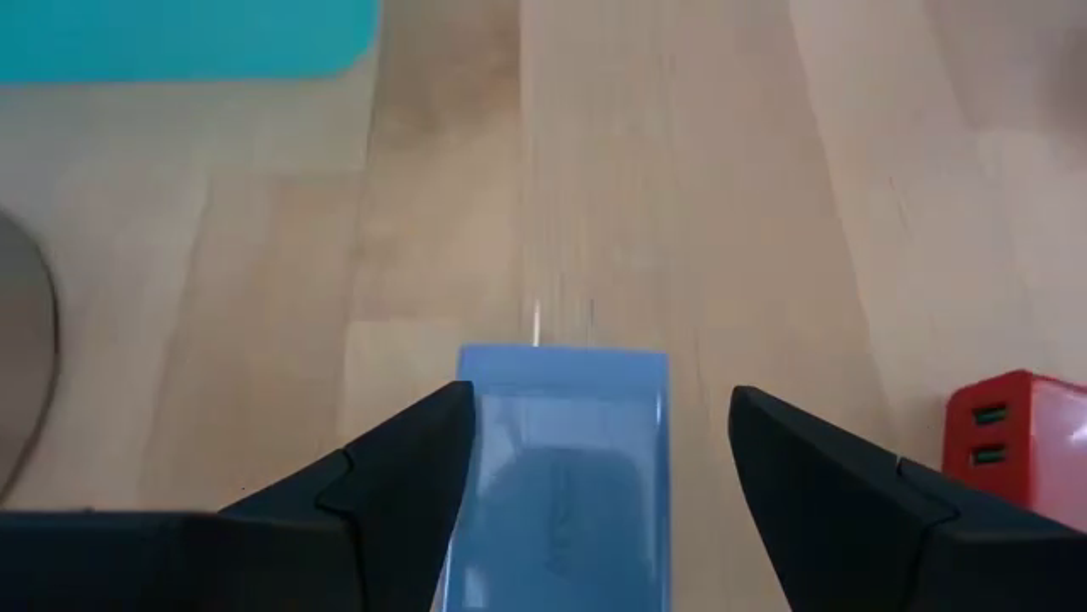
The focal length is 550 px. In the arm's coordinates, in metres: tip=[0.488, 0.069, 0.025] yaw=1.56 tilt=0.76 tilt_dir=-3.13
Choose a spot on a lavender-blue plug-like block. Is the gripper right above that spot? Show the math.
Lavender-blue plug-like block: pixel (561, 459)
Spot straight below the gripper: (599, 407)
Offset right in the picture: about -0.008 m
Offset up in the picture: about -0.011 m
Picture right, in the arm's axes = (cos(yaw), sin(yaw)) = (cos(1.56), sin(1.56)) = (0.011, 1.000)
Picture up, in the arm's axes = (-sin(yaw), cos(yaw)) = (-1.000, 0.011)
Move = offset right * picture right + offset up * picture up = -0.008 * (0.011, 1.000) + (-0.011) * (-1.000, 0.011) = (0.011, -0.008) m
Goal = tip + move = (0.488, 0.069) + (0.011, -0.008) = (0.499, 0.061) m
Length of the move = sqrt(0.011^2 + (-0.008)^2) = 0.014 m
Lined up (within 0.02 m)? 0.014 < 0.02, so yes
